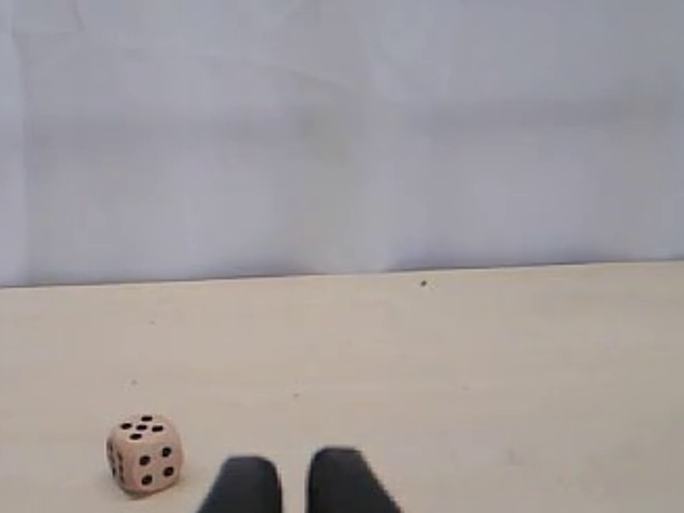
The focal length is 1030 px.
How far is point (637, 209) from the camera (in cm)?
71.7
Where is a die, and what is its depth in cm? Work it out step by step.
Pixel: (144, 451)
Endpoints: (132, 415), (158, 492)
Size in the image = √((158 − 132)² + (492 − 415)²) = 81 px
Real size ≈ 3.9 cm
Depth = focal length × real size / size in the image = 1030 × 3.9 / 81 = 49.6 cm
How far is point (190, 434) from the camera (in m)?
0.545
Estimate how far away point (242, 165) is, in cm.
70.2
